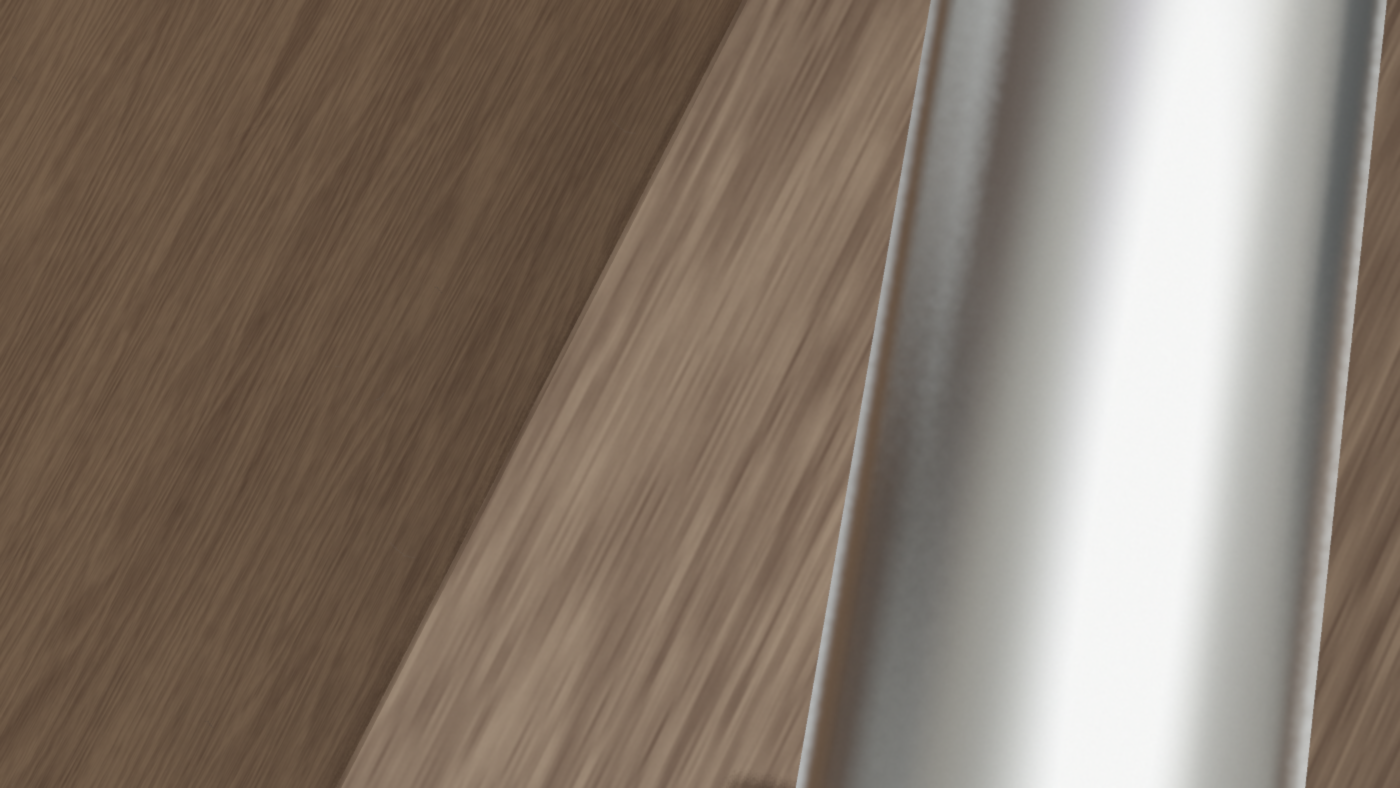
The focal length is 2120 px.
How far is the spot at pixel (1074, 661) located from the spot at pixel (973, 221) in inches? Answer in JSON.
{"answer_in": 2.5}
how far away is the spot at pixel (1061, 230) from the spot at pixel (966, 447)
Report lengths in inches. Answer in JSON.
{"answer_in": 1.3}
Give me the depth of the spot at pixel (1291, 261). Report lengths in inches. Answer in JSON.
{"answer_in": 11.2}
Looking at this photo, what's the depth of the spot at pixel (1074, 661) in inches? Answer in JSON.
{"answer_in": 10.3}
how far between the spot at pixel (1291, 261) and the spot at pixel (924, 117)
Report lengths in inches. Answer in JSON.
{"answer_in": 2.3}
